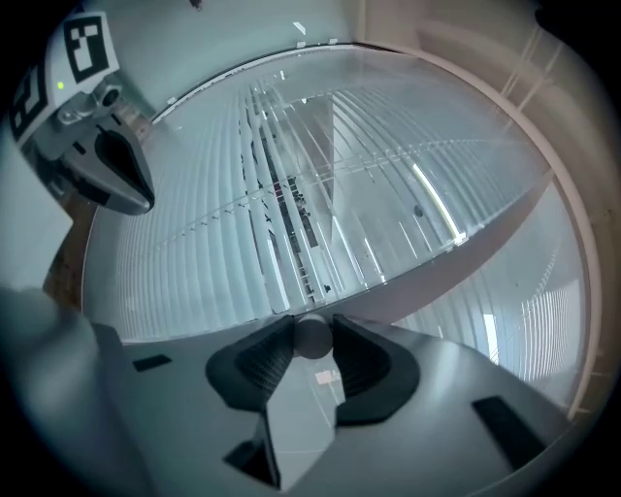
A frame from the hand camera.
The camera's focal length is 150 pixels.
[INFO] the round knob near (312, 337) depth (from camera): 10.6 cm.
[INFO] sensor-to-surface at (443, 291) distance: 10.1 cm.
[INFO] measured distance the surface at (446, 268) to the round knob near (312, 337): 13.4 cm.
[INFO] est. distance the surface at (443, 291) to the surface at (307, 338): 12.6 cm.
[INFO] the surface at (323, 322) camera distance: 10.7 cm.
